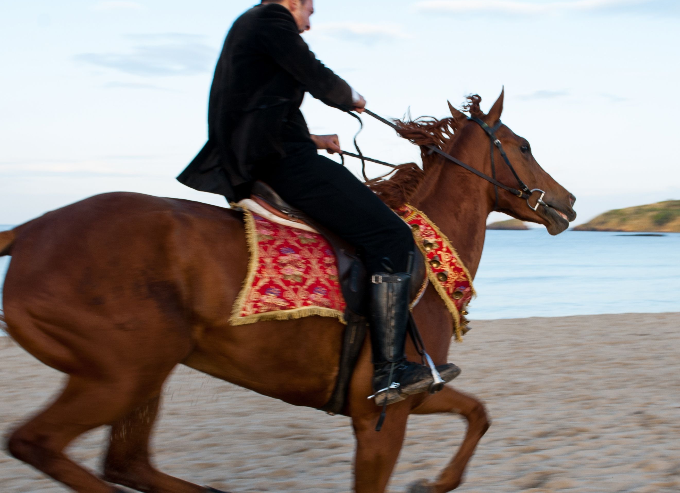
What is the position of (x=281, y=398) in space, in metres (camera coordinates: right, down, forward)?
(-0.24, 0.65, 4.08)

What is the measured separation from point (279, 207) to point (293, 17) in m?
0.83

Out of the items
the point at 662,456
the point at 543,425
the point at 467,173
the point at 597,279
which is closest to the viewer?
the point at 467,173

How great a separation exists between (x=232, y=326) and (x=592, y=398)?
5316 mm

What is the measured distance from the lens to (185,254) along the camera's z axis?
3.85 metres

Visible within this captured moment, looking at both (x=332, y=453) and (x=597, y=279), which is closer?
(x=332, y=453)

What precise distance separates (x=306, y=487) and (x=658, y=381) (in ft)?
15.5

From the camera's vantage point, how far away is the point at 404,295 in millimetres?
4047

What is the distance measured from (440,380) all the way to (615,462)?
2.20 meters

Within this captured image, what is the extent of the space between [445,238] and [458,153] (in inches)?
22.4

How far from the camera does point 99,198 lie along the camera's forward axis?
12.9 feet

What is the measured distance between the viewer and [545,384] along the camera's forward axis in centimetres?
927

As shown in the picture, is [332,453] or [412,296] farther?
[332,453]

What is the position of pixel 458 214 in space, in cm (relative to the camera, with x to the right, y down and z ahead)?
(60, -16, 470)

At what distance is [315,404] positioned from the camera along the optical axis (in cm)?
425

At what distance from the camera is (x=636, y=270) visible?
4139 cm

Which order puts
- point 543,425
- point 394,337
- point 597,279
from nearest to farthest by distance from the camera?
point 394,337, point 543,425, point 597,279

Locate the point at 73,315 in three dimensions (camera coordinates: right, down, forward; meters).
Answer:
(-1.01, 0.26, 3.71)

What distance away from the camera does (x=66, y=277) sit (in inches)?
146

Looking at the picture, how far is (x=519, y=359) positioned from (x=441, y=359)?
24.1 ft

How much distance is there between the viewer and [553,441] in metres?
6.60

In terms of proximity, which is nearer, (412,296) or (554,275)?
(412,296)

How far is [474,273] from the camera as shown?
15.8ft
